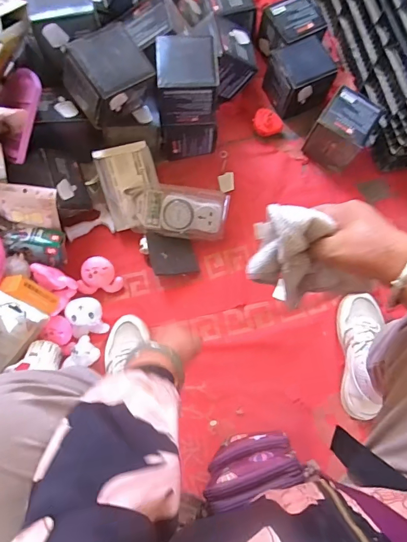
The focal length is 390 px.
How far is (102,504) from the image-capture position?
0.26m

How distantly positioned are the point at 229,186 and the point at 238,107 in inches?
8.11

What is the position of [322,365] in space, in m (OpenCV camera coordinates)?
(0.241, 0.193, 0.801)

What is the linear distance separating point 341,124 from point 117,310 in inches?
23.88

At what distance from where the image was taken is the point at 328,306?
82.2 centimetres

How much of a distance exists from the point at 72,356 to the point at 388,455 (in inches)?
22.27

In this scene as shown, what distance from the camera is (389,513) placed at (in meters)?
0.28

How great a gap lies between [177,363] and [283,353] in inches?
15.63

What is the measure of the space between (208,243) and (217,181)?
0.15 m

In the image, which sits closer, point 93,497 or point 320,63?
point 93,497

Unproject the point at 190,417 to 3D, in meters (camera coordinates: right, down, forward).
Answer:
(-0.025, 0.282, 0.759)

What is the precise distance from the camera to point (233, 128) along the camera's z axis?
943 mm

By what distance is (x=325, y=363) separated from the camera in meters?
0.80

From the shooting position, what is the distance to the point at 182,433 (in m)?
0.75

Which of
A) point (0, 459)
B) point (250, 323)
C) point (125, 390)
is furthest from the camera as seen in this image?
point (250, 323)

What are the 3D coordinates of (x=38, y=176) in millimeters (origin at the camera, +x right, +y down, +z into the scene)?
(-303, -174, 726)

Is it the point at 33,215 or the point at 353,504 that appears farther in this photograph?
the point at 33,215

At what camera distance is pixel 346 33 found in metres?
0.96

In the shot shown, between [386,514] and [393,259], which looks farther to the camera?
[393,259]

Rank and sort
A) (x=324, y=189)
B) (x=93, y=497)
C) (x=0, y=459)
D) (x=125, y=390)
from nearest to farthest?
(x=93, y=497) < (x=0, y=459) < (x=125, y=390) < (x=324, y=189)

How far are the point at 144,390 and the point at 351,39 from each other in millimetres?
964

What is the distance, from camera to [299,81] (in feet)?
2.81

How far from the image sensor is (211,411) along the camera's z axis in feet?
2.52
